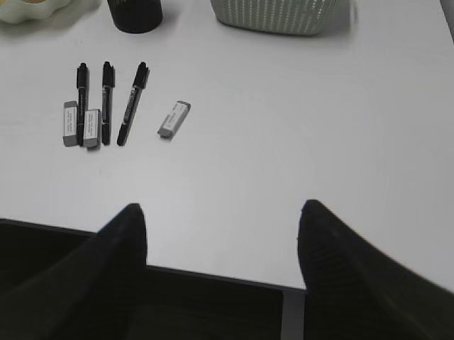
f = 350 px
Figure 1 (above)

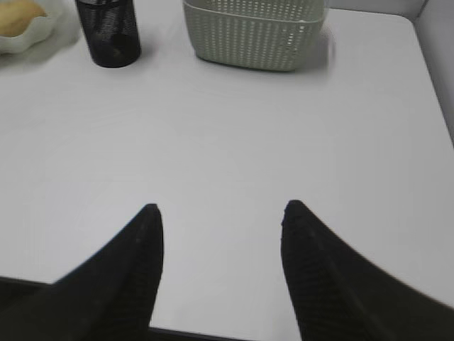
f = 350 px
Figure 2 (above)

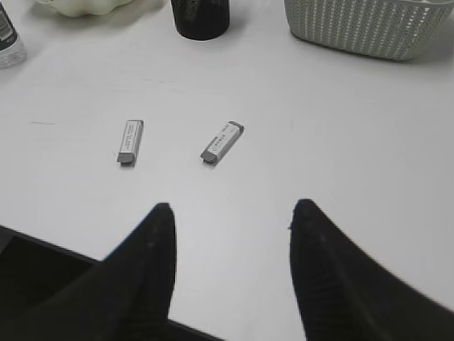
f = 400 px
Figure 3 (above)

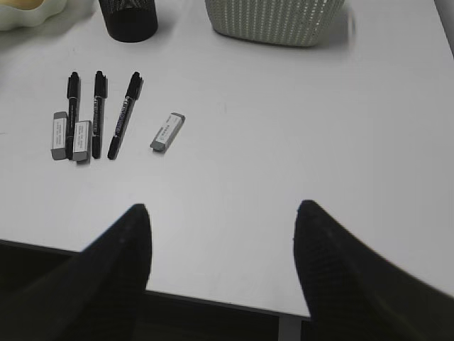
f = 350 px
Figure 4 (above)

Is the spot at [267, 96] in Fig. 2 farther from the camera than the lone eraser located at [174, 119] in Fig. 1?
Yes

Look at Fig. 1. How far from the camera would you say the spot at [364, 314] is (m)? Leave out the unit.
0.074

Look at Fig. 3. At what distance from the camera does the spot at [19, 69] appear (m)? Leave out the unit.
0.508

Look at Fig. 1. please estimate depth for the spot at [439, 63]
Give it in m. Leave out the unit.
0.491

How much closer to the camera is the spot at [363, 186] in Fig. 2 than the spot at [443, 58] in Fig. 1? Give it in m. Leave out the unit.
0.101

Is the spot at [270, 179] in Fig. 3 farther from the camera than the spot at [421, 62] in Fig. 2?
No

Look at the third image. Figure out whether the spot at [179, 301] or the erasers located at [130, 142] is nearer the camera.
spot at [179, 301]

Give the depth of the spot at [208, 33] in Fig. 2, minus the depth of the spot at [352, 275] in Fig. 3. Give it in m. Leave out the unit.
0.404

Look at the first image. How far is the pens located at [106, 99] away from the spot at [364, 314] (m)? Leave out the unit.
0.423

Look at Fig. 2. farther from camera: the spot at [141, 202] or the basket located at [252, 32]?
basket located at [252, 32]

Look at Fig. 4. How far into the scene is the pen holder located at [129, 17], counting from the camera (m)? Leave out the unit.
0.483

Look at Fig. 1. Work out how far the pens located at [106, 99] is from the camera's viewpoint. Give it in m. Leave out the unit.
0.441

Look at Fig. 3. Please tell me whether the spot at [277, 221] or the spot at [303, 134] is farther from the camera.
spot at [303, 134]

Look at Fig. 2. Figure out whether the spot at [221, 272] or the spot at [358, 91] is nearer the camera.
spot at [221, 272]

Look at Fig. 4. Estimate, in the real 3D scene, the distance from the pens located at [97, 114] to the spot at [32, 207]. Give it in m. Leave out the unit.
0.128

